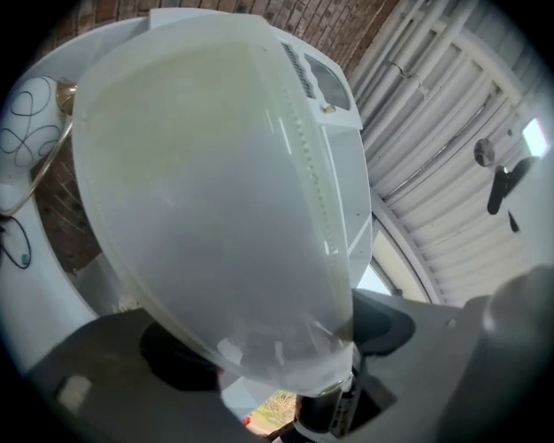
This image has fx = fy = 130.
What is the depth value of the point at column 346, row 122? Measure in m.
Roughly 0.318 m.

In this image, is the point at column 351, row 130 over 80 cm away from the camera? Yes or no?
No.

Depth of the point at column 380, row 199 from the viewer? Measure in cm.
Maybe 122.9 cm.

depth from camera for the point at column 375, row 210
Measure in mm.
The camera is 1198 mm from the point at column 375, row 210.

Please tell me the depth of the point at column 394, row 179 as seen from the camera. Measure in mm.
It's roughly 1071 mm from the lens.

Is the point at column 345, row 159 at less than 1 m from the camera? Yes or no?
Yes.

